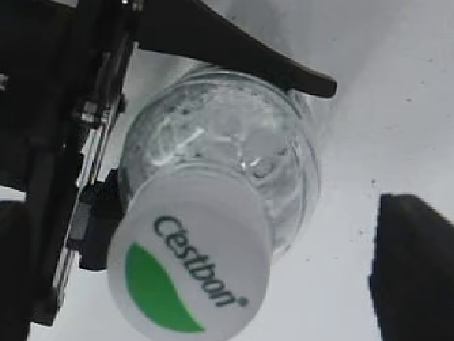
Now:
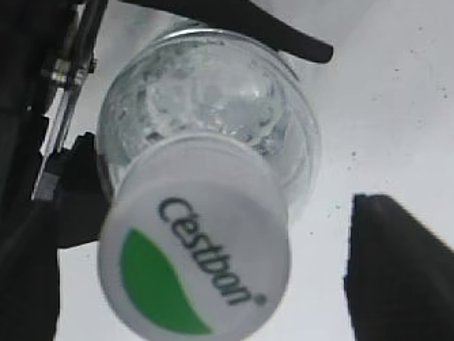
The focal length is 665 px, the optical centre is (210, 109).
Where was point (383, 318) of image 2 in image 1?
on the gripper
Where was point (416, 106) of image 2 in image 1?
[429, 134]
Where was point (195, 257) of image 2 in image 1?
[186, 266]
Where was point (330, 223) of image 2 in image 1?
[353, 248]
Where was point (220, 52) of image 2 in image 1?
[229, 92]
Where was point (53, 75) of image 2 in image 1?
[83, 116]
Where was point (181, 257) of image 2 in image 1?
[175, 266]
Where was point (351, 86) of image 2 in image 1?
[366, 117]
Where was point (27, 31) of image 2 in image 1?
[60, 78]
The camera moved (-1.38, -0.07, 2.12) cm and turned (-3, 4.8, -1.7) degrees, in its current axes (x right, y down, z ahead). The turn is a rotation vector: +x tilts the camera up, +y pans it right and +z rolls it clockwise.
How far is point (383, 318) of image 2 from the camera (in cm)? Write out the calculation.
Match in image 1: it moves with the camera, so can't triangulate
Estimated depth ≈ 10.2 cm
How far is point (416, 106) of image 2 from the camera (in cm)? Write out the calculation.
Match in image 1: (429, 134)
Lens distortion: small
Without the rotation = (429, 134) rotated by (3, -4.8, 1.7) degrees = (368, 104)
Shift in x = 368 - 416 = -48 px
Pixels from centre = 368 - 210 = 158 px
Depth = (focal length · move right - pixels from centre · move ahead) / shift = (665 · (-1.38) - 158 · 2.12) / (-48) = (-917.7 - 334.96) / (-48) = -1252.66 / (-48) = 26.1 cm
